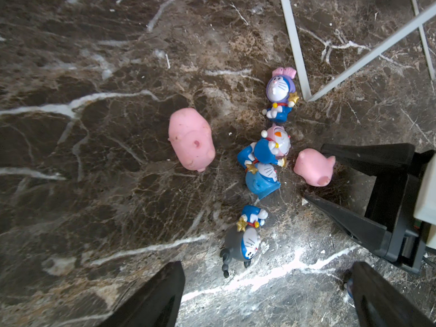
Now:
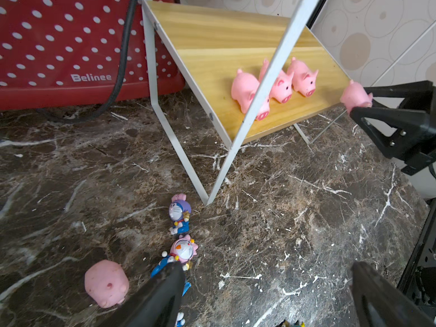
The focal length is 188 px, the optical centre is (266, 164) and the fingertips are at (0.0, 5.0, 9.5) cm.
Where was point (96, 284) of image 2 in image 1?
[183, 133]
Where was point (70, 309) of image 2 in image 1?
[147, 154]
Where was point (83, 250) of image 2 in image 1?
[165, 91]
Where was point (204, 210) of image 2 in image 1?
[302, 107]
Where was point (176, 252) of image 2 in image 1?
[275, 139]
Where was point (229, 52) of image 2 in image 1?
out of view
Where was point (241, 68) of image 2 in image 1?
out of view
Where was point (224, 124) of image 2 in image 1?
out of view
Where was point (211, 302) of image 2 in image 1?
[291, 215]
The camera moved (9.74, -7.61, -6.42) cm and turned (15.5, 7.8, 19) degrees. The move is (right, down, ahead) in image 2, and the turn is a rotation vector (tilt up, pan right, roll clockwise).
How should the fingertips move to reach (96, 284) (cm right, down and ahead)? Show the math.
Match in image 1: (183, 133)
Lens distortion: small, but non-square pixels can throw off triangulation
Depth by eye ≈ 19.3 cm
Right of the camera ≈ -17.6 cm
Down from the camera ≈ 11.6 cm
Offset = (right, down, depth) − fingertips = (-17.6, 11.6, 19.3) − (0.0, 5.0, 9.5) = (-17.6, 6.6, 9.8) cm
Is that point where the fingertips would close? no
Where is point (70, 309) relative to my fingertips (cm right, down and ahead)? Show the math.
Match in image 1: (147, 154)
Lens distortion: small, but non-square pixels can throw off triangulation
Depth by eye ≈ 19.7 cm
Right of the camera ≈ -20.6 cm
Down from the camera ≈ 14.4 cm
Offset = (right, down, depth) − fingertips = (-20.6, 14.4, 19.7) − (0.0, 5.0, 9.5) = (-20.6, 9.4, 10.2) cm
Is that point where the fingertips would close? no
